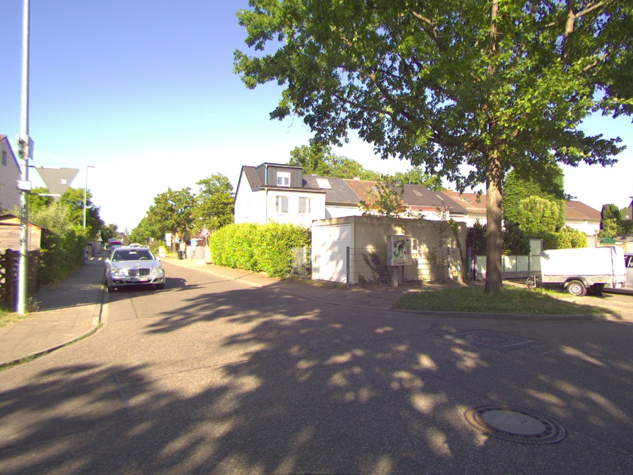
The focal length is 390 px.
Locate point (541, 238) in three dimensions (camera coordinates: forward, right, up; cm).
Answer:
(1925, 1113, -6)

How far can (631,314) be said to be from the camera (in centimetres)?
898

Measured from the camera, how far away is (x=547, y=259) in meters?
13.6

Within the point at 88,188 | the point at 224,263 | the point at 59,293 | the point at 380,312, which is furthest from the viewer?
the point at 88,188

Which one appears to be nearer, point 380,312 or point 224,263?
point 380,312

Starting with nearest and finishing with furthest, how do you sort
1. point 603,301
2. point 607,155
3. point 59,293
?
1. point 603,301
2. point 59,293
3. point 607,155

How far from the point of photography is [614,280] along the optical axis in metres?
12.6

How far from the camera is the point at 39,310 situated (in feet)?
26.4

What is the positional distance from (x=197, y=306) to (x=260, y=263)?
10915 mm

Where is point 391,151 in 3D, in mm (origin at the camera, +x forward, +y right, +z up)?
(11570, 2223, 2448)

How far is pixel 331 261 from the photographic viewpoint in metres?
15.0

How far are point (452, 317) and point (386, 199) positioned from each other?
19190mm

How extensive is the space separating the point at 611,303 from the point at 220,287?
11.2 meters

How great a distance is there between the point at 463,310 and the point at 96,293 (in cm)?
1017

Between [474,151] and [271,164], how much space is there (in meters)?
24.1

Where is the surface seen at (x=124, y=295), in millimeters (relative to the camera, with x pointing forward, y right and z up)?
(11118, -5490, -1582)

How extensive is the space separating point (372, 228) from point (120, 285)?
9086mm

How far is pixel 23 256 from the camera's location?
8.38m

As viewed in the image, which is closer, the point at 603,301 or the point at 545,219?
the point at 603,301

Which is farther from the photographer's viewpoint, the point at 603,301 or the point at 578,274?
the point at 578,274

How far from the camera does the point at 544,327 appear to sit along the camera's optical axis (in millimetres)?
7315

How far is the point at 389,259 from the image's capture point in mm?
13511

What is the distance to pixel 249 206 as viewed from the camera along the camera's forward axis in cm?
3417
